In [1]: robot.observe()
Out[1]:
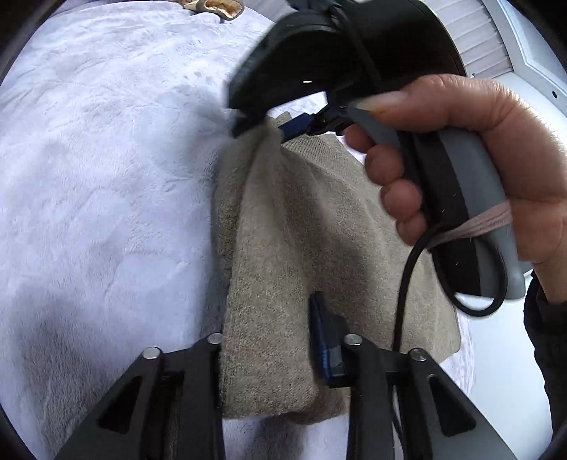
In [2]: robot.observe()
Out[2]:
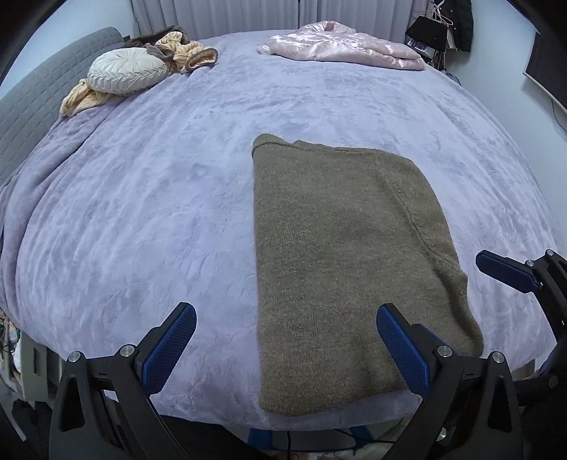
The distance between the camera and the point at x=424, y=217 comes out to 19 centimetres.
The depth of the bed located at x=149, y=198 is 27 centimetres.
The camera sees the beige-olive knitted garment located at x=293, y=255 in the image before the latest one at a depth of 12 centimetres.
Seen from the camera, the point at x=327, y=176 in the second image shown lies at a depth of 22 centimetres.
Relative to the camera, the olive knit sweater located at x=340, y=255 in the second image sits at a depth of 17 centimetres.
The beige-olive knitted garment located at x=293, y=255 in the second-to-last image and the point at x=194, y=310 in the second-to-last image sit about 6 centimetres from each other.
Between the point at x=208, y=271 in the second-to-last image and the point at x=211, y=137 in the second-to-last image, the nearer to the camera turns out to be the point at x=208, y=271 in the second-to-last image.
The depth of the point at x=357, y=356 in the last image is 13 centimetres.
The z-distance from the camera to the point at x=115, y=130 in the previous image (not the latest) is 9 centimetres.
